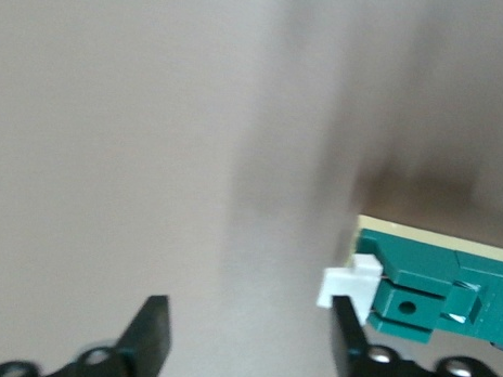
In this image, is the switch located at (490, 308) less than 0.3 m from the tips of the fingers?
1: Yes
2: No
1

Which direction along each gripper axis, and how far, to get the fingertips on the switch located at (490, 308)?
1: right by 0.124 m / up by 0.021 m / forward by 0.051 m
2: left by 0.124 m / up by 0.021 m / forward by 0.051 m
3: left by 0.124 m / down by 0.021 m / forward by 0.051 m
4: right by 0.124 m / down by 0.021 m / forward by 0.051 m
4

